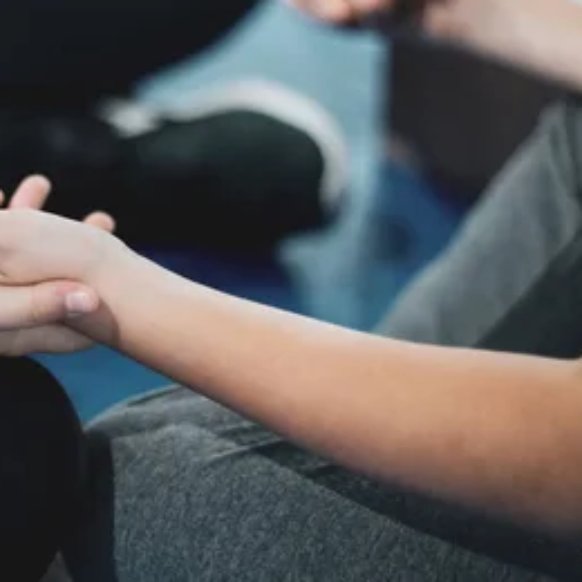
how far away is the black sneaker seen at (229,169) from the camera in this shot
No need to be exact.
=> 1.3m
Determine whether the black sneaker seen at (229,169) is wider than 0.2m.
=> no
